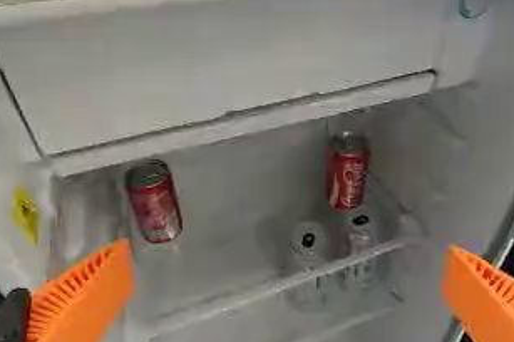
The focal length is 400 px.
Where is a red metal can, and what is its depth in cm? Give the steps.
Pixel: (149, 183)
Edge pixels: (133, 208), (175, 196)
Span in the image = √((175 - 133)² + (208 - 196)²) = 44 px
Actual span ≈ 5.2 cm
Depth = focal length × actual span / span in the image = 400 × 5.2 / 44 = 47.3 cm
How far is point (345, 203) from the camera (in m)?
0.576
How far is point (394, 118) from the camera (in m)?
0.548
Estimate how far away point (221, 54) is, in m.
0.277
